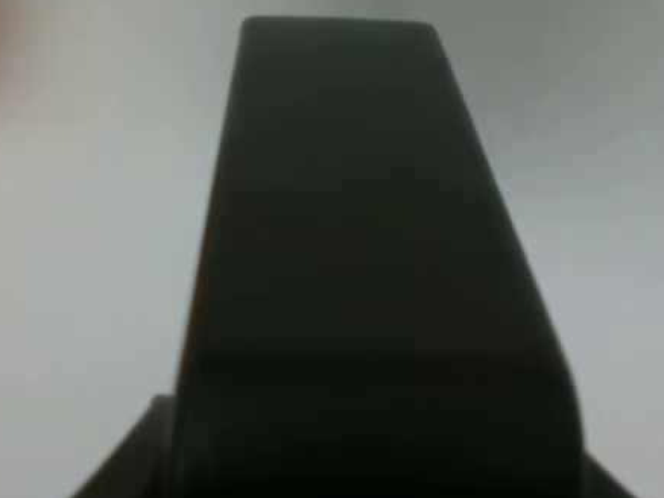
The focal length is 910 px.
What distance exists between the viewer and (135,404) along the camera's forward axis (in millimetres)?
262

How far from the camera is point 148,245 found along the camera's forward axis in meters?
0.236

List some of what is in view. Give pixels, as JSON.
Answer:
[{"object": "black bottle", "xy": [348, 266]}]

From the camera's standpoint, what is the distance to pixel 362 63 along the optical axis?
0.439 ft

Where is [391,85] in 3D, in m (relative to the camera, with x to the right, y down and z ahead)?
(0.008, -0.023, 0.127)

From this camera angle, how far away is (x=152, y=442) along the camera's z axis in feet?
0.334

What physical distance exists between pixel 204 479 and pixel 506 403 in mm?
26

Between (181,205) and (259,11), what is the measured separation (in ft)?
0.179

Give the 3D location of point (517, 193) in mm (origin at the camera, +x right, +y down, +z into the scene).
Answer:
(45, -14, 224)

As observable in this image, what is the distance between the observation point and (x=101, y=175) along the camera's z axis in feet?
0.745

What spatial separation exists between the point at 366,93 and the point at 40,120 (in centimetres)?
12.2

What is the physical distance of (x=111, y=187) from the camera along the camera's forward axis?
0.229 meters

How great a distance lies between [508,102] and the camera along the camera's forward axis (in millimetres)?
212

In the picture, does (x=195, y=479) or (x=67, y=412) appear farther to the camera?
(x=67, y=412)

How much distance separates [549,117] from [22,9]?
12.4cm

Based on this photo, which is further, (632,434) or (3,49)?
(632,434)

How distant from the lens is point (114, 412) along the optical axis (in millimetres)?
264

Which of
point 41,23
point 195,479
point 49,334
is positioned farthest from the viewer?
point 49,334
